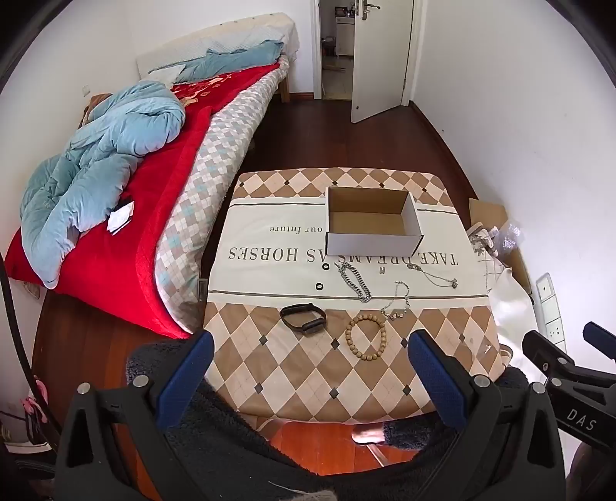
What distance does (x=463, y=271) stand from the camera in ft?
1.408

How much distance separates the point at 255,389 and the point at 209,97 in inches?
52.14

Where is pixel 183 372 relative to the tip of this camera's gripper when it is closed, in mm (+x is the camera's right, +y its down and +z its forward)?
(-49, 8, -56)

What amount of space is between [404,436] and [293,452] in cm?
38.8

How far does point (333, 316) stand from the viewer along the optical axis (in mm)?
397

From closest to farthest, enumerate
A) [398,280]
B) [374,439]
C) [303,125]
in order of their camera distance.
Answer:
[398,280]
[374,439]
[303,125]

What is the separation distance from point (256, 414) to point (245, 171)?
1303 mm

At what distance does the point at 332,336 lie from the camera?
379mm

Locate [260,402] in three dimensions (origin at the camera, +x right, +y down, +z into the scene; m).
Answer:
(-0.079, 0.224, 0.323)

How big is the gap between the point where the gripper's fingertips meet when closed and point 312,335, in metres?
0.265

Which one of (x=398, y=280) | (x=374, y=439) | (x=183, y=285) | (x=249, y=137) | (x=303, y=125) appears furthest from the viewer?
(x=303, y=125)

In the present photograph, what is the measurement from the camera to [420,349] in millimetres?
96

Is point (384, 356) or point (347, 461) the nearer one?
point (384, 356)

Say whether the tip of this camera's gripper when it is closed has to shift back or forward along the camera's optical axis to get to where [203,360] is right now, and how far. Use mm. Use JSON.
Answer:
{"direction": "back", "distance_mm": 38}

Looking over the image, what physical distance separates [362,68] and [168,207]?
158.7 centimetres

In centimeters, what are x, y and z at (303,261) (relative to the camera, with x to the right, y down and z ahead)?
(-1.1, 0.1, 45.5)

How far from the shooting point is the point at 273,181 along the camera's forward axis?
0.579 m

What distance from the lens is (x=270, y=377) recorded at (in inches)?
13.59

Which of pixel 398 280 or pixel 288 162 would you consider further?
pixel 288 162

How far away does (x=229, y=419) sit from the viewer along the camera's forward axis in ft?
0.895

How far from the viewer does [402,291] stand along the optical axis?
414 millimetres

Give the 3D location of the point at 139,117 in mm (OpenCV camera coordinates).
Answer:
(-589, -498, 543)

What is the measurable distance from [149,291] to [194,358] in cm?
46.6

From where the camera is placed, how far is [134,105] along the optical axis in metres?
0.564

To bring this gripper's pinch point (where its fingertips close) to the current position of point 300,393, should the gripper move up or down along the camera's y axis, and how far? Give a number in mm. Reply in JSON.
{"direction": "down", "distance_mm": 173}

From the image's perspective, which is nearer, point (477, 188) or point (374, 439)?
point (374, 439)

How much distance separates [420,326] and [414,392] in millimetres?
119
